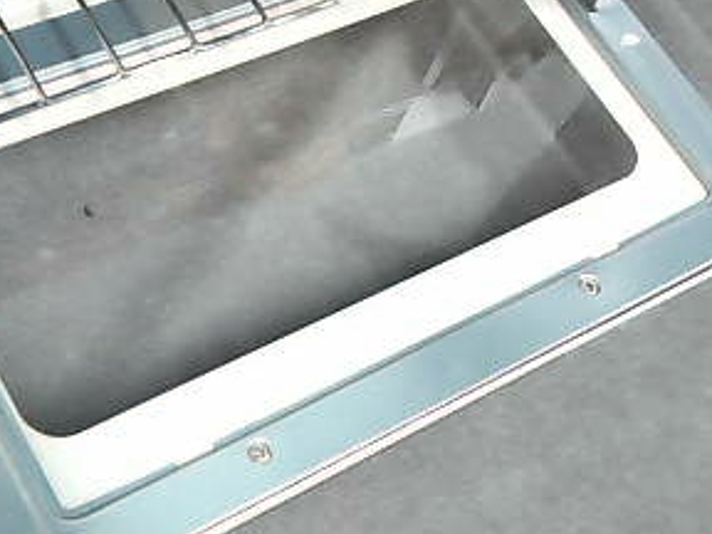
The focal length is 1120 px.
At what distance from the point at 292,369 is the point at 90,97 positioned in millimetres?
104

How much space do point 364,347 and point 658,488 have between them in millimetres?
119

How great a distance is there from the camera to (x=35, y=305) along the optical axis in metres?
0.340

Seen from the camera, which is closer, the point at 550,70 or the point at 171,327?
the point at 171,327

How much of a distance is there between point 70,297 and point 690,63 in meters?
0.271

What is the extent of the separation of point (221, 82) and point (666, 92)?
0.151 meters

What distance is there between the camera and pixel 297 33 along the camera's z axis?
37.7 centimetres

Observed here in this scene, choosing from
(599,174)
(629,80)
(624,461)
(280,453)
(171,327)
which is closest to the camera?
(280,453)

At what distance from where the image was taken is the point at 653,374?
395 mm

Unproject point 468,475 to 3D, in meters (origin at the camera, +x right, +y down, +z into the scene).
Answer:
(0.035, 0.066, 0.355)

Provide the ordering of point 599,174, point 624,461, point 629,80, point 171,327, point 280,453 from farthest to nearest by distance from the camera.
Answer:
point 599,174 > point 629,80 > point 624,461 > point 171,327 > point 280,453

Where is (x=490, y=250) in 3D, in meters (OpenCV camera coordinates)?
(0.040, -0.005, 0.349)

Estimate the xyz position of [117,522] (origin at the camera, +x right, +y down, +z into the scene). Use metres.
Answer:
(-0.060, 0.064, 0.275)

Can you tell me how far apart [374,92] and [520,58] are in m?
0.064

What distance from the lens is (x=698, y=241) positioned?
37.1 cm

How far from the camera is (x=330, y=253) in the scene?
1.247 feet

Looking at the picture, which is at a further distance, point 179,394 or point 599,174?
point 599,174

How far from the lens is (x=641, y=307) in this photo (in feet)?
1.156

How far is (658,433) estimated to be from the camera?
38.4cm

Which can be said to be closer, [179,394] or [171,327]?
[179,394]

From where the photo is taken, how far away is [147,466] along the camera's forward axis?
0.285 metres

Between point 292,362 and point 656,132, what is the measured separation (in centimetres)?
15.6

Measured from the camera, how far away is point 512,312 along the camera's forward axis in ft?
1.115
